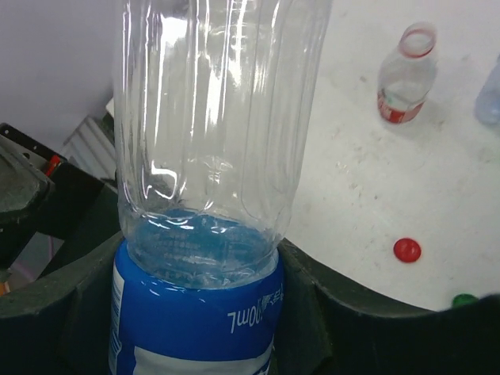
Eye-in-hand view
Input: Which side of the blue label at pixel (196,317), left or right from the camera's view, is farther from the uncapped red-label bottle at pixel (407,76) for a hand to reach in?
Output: left
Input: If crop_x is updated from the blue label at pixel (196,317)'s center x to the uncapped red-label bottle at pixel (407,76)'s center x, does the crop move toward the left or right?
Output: right
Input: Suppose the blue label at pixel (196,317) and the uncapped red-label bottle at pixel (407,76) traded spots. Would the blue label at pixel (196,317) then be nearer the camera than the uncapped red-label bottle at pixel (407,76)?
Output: no
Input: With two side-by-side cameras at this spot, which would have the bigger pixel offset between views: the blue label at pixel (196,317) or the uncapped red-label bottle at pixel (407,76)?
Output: the blue label
